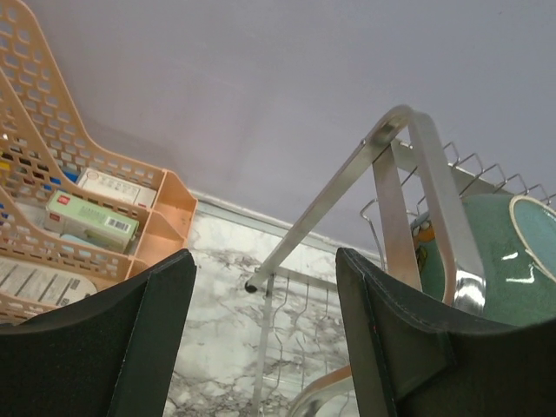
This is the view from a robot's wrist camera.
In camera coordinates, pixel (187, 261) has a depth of 5 inches.
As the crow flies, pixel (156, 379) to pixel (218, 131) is 19 inches.
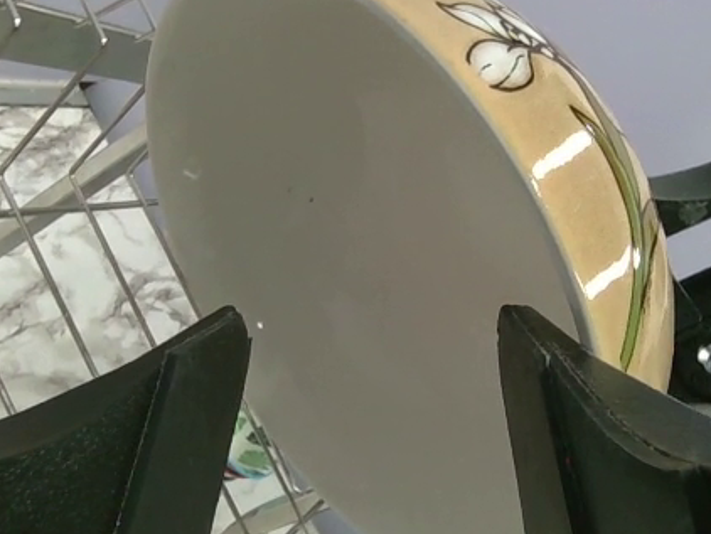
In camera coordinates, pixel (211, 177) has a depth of 9 inches.
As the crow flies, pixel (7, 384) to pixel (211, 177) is 17 inches.
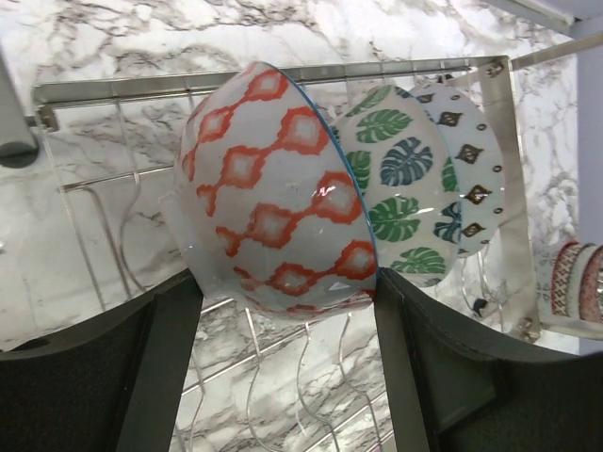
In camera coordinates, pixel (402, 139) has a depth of 7 inches.
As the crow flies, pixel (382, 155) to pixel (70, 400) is 6 inches.
